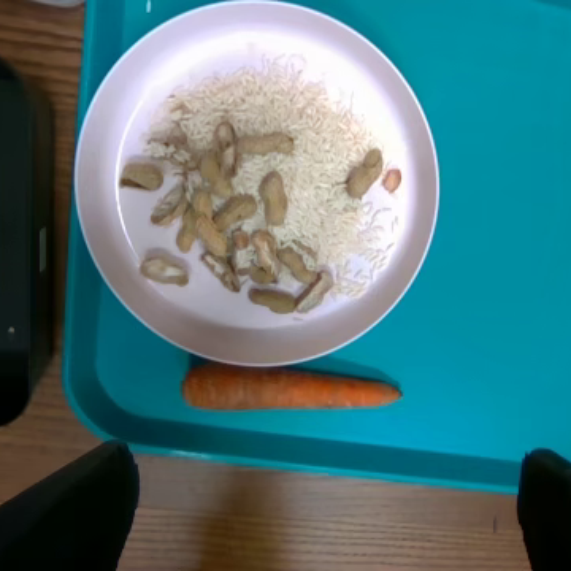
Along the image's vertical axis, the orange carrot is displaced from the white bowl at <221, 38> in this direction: down.
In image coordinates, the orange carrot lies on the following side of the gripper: left.
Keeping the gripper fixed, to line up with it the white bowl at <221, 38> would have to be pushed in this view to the right.
